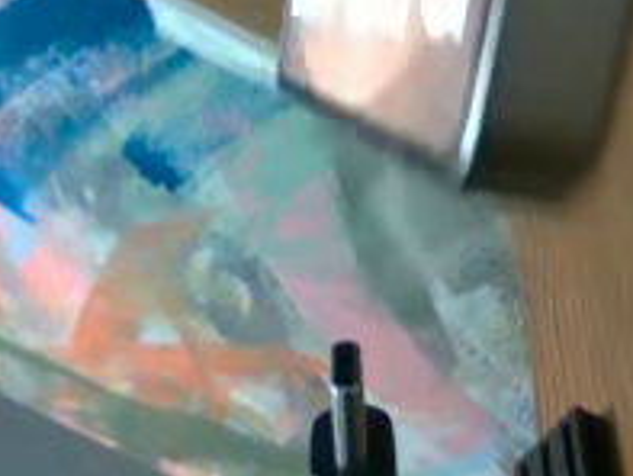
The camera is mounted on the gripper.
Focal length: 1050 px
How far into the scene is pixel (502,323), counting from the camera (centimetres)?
101.8
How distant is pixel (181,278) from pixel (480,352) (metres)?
0.305
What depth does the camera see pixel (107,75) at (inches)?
35.8
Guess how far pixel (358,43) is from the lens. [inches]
3.6
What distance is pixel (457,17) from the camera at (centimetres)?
6.4
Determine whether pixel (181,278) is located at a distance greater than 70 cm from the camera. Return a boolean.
True
